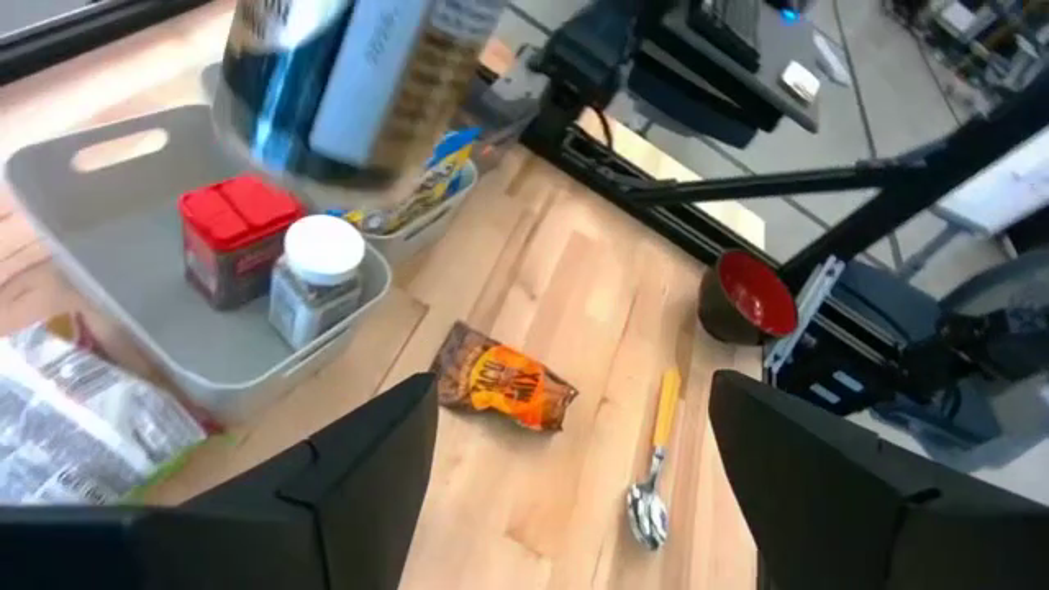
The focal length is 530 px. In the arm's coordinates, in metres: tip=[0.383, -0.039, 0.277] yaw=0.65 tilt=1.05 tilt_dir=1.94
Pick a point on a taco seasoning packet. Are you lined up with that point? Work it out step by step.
Taco seasoning packet: pixel (494, 377)
Spot straight below the gripper: (337, 585)
Gap right in the image: about 0.093 m
Gap up in the image: about 0.158 m
Image right, in the arm's axes = (cos(yaw), sin(yaw)) = (cos(0.65), sin(0.65)) = (0.796, 0.605)
Image up, in the arm's axes = (-sin(yaw), cos(yaw)) = (-0.605, 0.796)
Move = gap right * image right + gap up * image up = 0.093 * (0.796, 0.605) + 0.158 * (-0.605, 0.796) = (-0.022, 0.182) m
New position = tip + move = (0.383, -0.039) + (-0.022, 0.182) = (0.361, 0.143) m
Distance to move = sqrt((-0.022)^2 + 0.182^2) = 0.183 m
Lined up (within 0.02 m)? 0.183 >= 0.02, so no
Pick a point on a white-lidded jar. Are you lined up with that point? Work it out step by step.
White-lidded jar: pixel (315, 287)
Spot straight below the gripper: (337, 585)
Gap right in the image: about -0.058 m
Gap up in the image: about 0.146 m
Image right, in the arm's axes = (cos(yaw), sin(yaw)) = (cos(0.65), sin(0.65)) = (0.796, 0.605)
Image up, in the arm's axes = (-sin(yaw), cos(yaw)) = (-0.605, 0.796)
Move = gap right * image right + gap up * image up = -0.058 * (0.796, 0.605) + 0.146 * (-0.605, 0.796) = (-0.134, 0.081) m
New position = tip + move = (0.383, -0.039) + (-0.134, 0.081) = (0.249, 0.042) m
Distance to move = sqrt((-0.134)^2 + 0.081^2) = 0.157 m
Lined up (within 0.02 m)? 0.157 >= 0.02, so no
